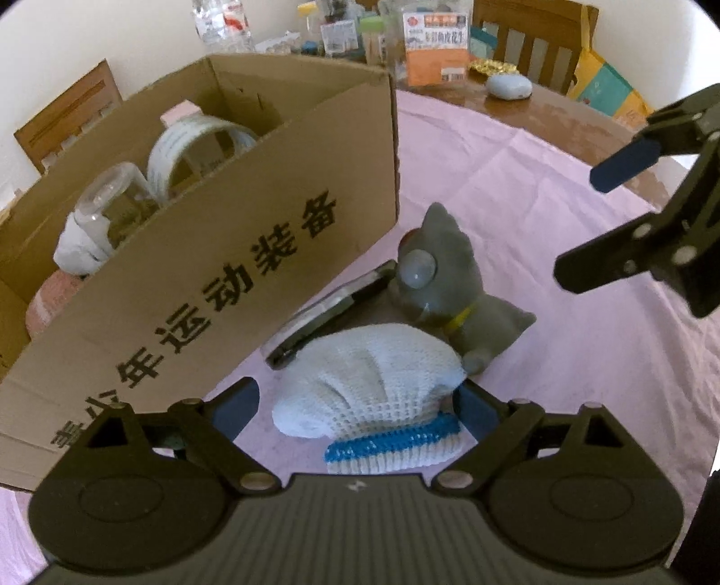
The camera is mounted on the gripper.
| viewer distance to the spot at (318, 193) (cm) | 15.1 |
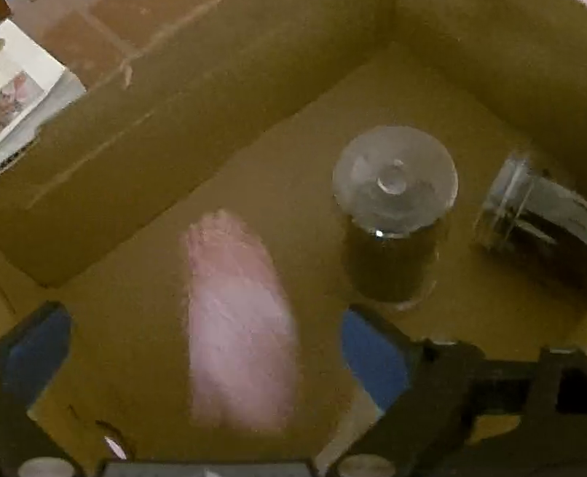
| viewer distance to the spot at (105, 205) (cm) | 28.4 |
